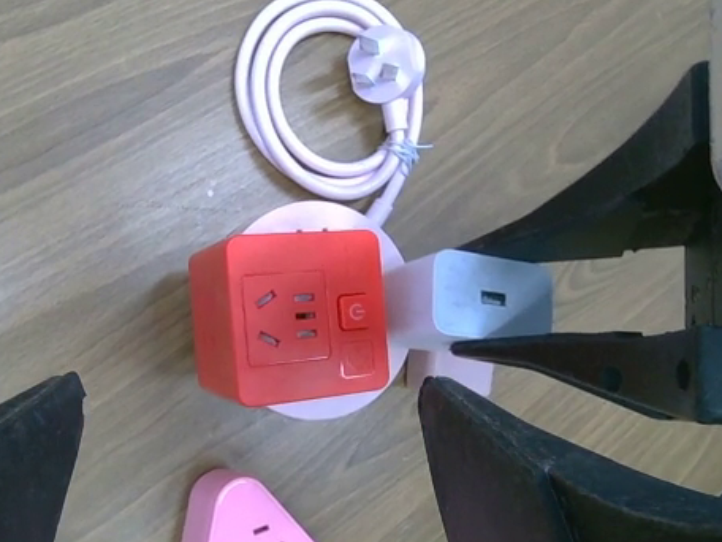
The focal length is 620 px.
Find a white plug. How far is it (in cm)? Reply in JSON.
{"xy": [385, 56], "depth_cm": 29.6}
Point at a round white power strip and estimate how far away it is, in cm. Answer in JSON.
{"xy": [300, 216], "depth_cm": 28.0}
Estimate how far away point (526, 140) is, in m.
0.360
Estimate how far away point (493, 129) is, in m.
0.352
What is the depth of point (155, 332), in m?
0.286
